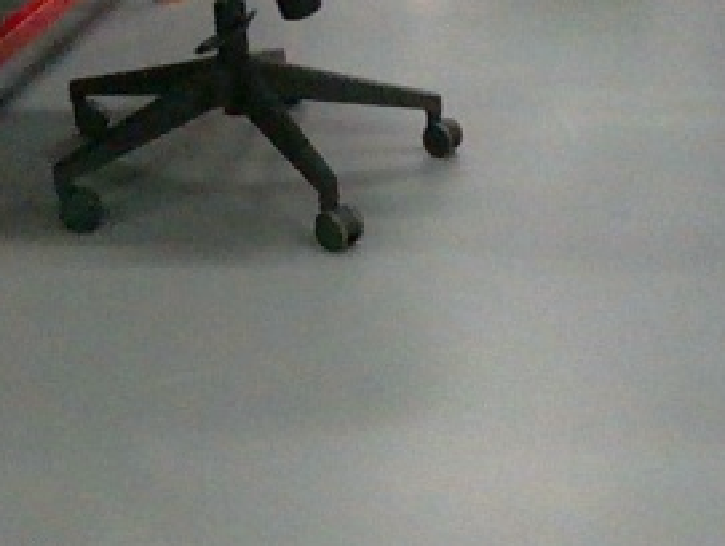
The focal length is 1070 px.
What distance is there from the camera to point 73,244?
1.51 meters

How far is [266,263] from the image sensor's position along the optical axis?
1.45m

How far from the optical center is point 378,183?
1692 mm

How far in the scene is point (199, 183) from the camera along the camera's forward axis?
5.590 ft

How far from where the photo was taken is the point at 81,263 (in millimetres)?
1456

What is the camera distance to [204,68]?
167.0 cm

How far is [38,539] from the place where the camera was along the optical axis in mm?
967

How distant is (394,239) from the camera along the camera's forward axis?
1510 millimetres

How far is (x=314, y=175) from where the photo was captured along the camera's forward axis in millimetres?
1490
